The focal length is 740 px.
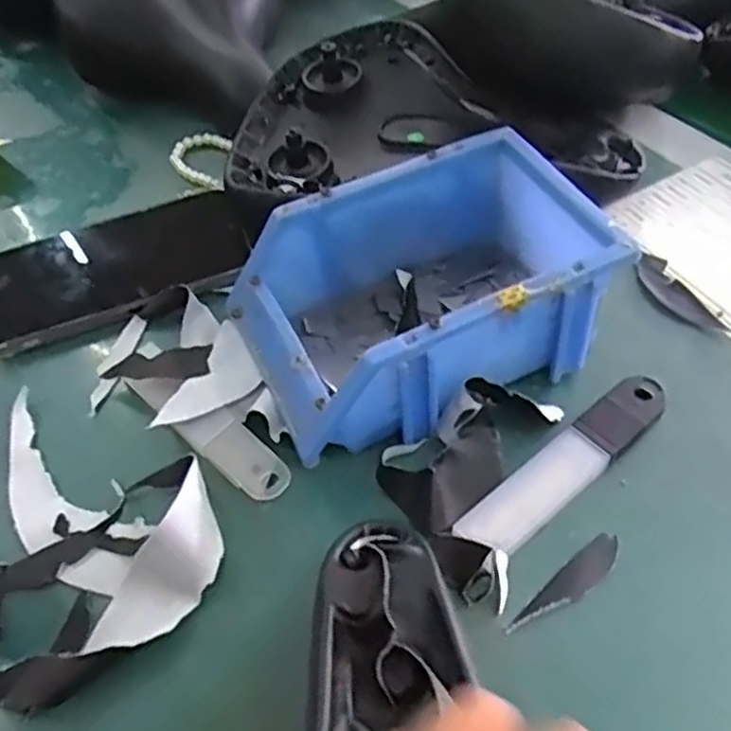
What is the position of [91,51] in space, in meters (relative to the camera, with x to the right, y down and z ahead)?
(-0.236, -0.270, 0.640)

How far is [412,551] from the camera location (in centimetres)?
29.6

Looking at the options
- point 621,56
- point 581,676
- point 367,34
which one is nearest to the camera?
point 581,676

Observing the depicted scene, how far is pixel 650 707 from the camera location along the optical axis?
0.290 metres

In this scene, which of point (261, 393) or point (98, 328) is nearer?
point (261, 393)

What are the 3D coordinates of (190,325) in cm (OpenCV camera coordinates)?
(-10.2, -2.3, 43.3)

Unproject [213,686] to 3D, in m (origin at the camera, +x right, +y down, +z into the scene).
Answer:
(-0.068, 0.143, 0.331)

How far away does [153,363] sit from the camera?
412mm

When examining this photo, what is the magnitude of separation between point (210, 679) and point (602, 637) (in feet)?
0.559

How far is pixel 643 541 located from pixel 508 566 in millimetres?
64

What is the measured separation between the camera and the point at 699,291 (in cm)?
42.3

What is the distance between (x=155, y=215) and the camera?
48.8 cm

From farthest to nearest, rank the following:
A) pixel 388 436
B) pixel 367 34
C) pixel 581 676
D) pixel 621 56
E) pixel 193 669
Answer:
pixel 367 34 → pixel 621 56 → pixel 388 436 → pixel 193 669 → pixel 581 676

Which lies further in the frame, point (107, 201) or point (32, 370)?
point (107, 201)

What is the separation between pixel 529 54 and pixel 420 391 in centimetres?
22.0

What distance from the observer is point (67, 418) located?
16.02 inches

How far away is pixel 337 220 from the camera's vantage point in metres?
0.403

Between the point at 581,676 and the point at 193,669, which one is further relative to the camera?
the point at 193,669

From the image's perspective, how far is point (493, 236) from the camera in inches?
18.04

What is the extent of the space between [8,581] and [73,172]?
1.080 feet

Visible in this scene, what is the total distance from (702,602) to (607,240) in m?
0.165

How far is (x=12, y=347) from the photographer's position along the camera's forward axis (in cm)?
44.2

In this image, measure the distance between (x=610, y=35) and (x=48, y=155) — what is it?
41.4 cm
